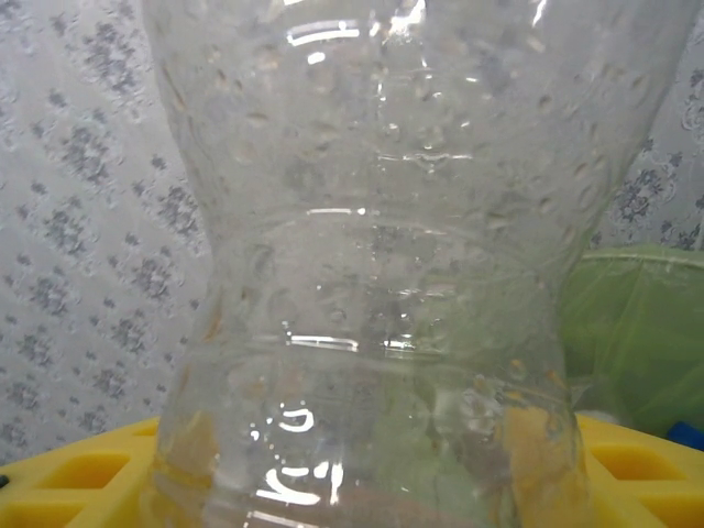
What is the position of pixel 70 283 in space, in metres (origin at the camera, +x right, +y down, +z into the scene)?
(-0.287, 0.019, 0.432)

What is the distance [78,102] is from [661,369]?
1.701 ft

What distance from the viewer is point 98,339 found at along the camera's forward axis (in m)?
0.47

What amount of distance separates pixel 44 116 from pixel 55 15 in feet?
0.26

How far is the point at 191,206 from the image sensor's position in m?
0.39

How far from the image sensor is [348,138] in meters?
0.11

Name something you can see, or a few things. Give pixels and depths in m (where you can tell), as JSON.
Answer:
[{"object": "clear plastic bottle", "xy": [374, 275]}, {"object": "green bag", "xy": [638, 331], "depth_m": 0.344}]

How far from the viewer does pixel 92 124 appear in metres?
0.35

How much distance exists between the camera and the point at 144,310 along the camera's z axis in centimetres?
44.9

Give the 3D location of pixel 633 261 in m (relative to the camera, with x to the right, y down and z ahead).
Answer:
(0.213, -0.002, 0.324)

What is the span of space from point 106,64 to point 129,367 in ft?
1.07

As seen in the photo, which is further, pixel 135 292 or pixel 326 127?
pixel 135 292

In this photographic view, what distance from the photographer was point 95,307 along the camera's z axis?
44.8 cm

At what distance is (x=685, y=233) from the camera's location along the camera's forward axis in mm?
396

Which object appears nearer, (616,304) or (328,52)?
(328,52)

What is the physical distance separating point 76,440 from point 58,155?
39.9 centimetres

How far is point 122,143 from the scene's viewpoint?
35.8 centimetres

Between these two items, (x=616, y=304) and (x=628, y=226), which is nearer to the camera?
(x=616, y=304)
